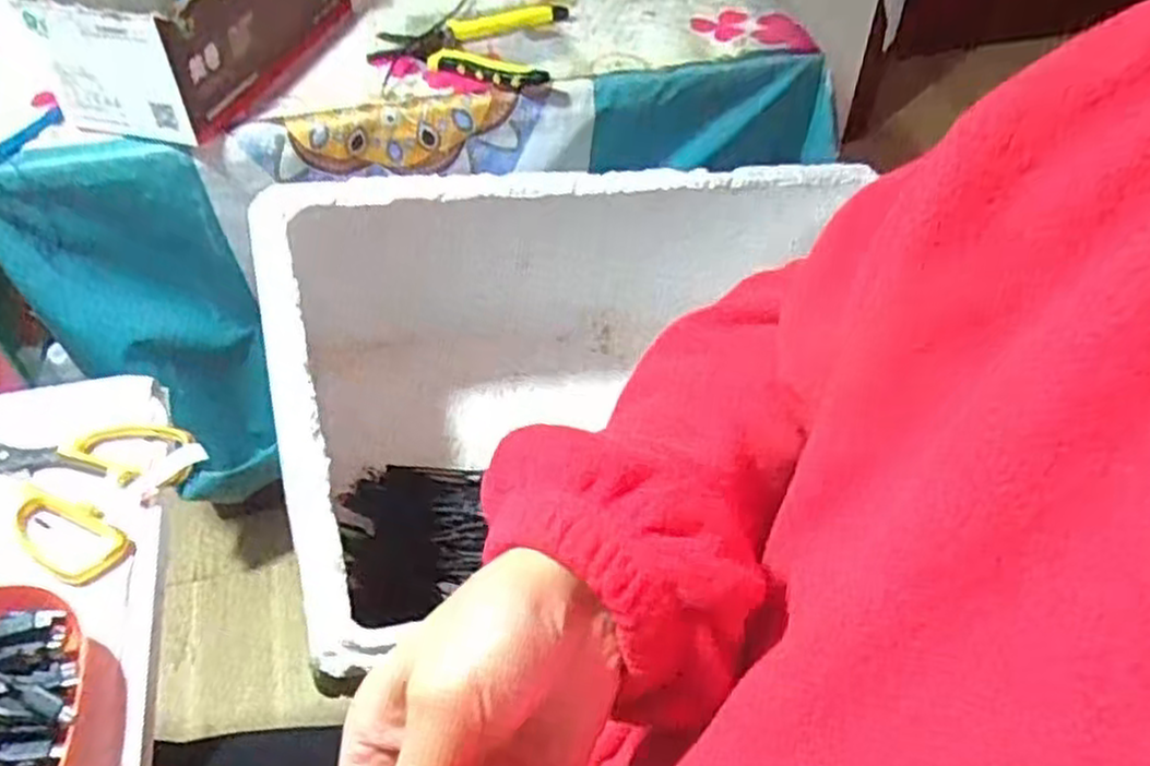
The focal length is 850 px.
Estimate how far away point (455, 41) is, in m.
0.712
